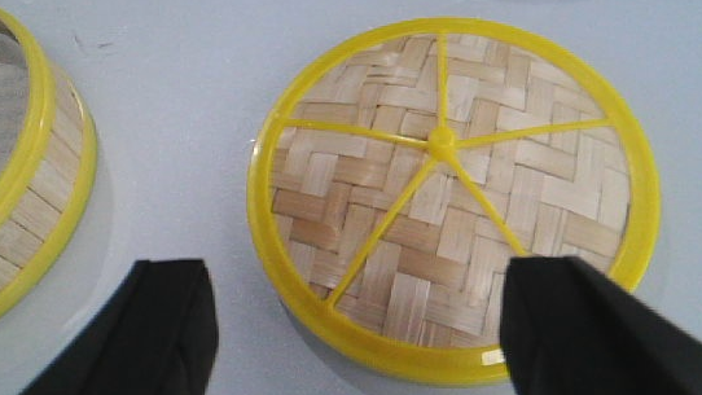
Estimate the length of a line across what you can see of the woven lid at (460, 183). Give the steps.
Actual size ≈ 21.8 cm
Edge pixels: (288, 304), (605, 82)
Size in the image = √((605 - 288)² + (304 - 82)²) = 387 px
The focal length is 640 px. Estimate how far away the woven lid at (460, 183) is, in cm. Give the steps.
Distance from the camera = focal length × actual size / size in the image = 640 × 21.8 / 387 = 36.1 cm
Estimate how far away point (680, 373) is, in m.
0.07
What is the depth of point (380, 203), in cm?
33.1
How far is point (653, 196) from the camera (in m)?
0.33
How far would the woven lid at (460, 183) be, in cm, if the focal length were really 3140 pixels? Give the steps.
Distance from the camera = focal length × actual size / size in the image = 3140 × 21.8 / 387 = 176.9 cm
